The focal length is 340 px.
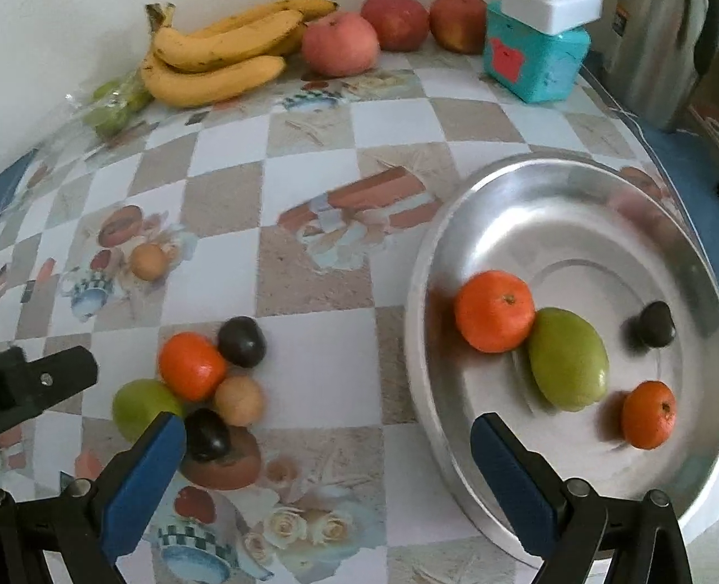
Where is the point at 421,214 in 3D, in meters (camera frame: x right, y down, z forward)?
(0.038, -0.047, 0.199)

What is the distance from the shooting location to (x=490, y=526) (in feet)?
0.33

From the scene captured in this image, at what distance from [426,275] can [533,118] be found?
0.681 feet

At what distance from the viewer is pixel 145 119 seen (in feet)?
0.97

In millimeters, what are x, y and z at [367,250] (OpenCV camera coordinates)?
(4, -23, 192)

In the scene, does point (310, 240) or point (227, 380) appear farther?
point (310, 240)

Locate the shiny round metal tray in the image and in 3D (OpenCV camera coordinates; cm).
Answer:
(444, 246), at (4.1, -2.2, 16.1)

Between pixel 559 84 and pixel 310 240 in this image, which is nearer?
pixel 310 240

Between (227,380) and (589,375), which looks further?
(227,380)

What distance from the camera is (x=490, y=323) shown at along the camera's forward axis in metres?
0.14

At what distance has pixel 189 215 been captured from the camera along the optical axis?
0.709 feet

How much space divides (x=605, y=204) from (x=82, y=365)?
0.30 m

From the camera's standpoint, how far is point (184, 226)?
21.3cm

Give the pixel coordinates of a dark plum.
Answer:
[652, 323]

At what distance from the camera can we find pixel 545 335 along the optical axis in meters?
0.14

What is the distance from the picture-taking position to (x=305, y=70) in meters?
0.29

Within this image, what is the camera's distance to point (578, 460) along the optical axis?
0.437ft

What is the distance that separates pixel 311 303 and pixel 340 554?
0.428ft

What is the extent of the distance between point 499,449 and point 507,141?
222 millimetres
